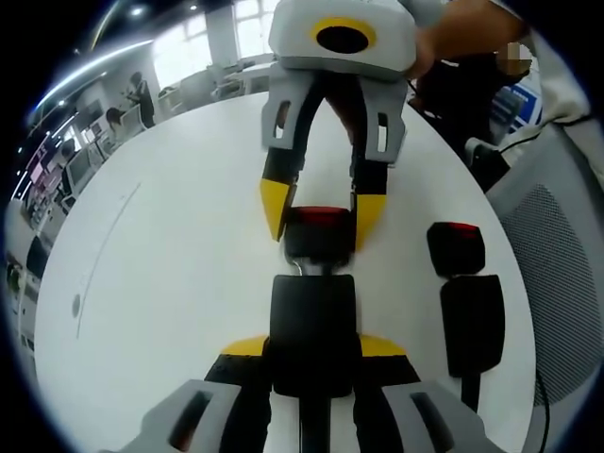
1. Estimate the real-world distance between the surface at <413, 159> and the surface at <295, 408>. A rough figure will do. Spell it out.
thirty-one centimetres
2. Estimate the real-world distance between the surface at <422, 168> and the surface at <384, 326>. A rough figure will do. Spell it out.
twenty-one centimetres
3. Estimate the real-world distance between the surface at <431, 174> and the surface at <335, 151>. A rough figure will do. Spell it out.
fourteen centimetres
4. depth from camera for the surface at <222, 345>
A rough figure will do. Spell it out.
twelve centimetres
5. Distance of the surface at <384, 326> from the lens? A rough figure will do. Spell it out.
thirteen centimetres
6. Does the gap between the lens and the surface at <295, 408> exceed 20 centimetres?
no
7. does the surface at <413, 159> sit further than 10 centimetres away from the lens
yes
